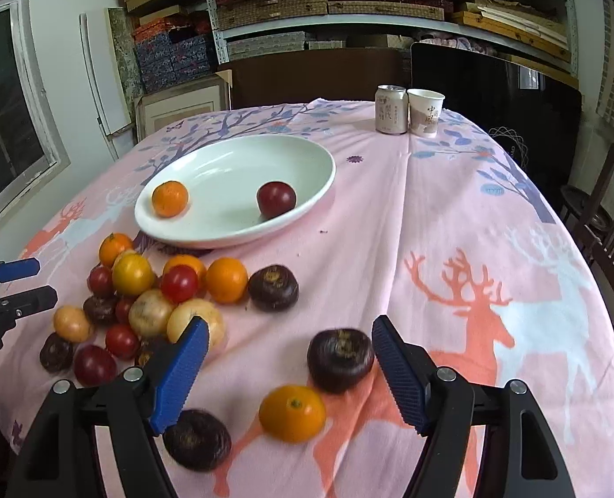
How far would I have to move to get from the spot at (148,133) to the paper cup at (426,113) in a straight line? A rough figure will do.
About 59 inches.
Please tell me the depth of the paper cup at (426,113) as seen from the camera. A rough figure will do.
About 16 inches.
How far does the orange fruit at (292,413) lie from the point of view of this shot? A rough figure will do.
About 5 inches.
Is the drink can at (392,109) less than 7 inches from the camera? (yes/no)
No.
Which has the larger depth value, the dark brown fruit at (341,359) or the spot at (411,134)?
The spot at (411,134).
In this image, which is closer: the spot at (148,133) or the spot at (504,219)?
The spot at (504,219).
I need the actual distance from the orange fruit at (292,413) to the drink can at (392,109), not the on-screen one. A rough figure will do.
About 19 inches.
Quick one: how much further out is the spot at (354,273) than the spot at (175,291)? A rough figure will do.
About 2 inches.
